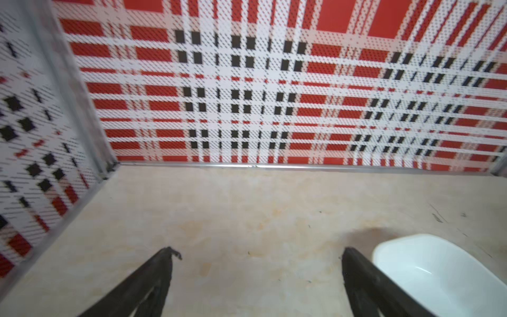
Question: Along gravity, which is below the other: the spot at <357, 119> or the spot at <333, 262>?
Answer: the spot at <333, 262>

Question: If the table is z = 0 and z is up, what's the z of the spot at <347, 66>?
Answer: 25.0 centimeters

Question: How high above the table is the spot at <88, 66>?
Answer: 22.2 centimeters

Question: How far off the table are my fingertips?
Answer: 20.3 centimeters

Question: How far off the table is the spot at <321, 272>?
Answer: 0.0 centimeters

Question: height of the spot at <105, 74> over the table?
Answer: 20.9 centimeters

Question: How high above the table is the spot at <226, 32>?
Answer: 29.5 centimeters

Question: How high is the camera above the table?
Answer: 29.7 centimeters

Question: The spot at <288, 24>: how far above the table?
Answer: 31.6 centimeters

